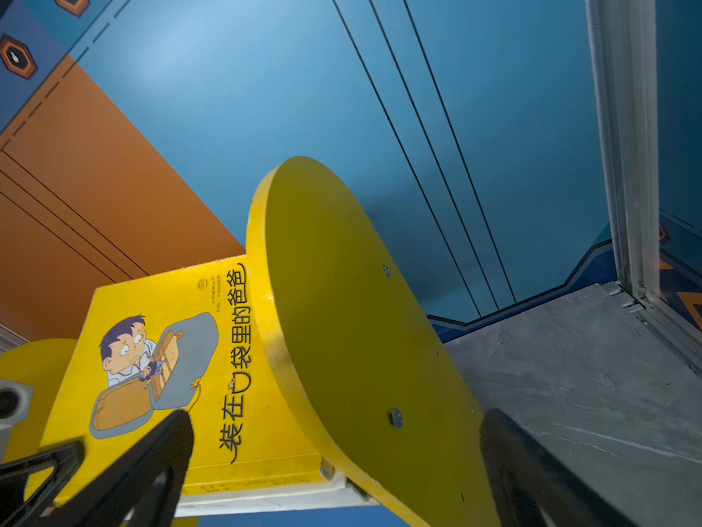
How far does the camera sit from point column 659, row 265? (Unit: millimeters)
Roughly 526mm from the viewpoint.
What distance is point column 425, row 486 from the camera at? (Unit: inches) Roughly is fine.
About 8in from the camera.
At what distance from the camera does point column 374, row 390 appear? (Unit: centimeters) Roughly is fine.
The camera is 17cm from point column 374, row 390.
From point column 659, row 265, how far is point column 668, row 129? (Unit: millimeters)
About 241mm.
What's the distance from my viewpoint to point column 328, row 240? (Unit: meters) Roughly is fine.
Maybe 0.19m.
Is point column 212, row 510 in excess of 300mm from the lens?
No.
